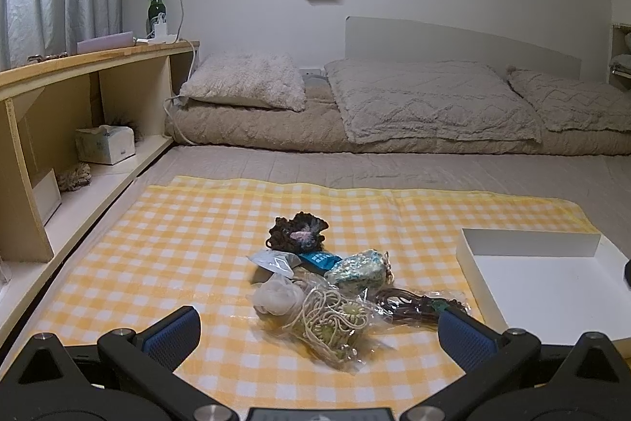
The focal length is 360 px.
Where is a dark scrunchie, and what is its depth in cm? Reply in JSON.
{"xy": [297, 233], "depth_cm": 54.5}
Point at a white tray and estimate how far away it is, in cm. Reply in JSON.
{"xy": [557, 289], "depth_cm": 47.5}
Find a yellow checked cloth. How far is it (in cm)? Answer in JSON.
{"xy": [175, 240], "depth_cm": 55.9}
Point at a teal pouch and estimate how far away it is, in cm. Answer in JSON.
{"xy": [361, 270], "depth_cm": 46.6}
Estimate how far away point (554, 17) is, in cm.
117.8
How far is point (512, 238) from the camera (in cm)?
55.0
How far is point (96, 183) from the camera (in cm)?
68.9
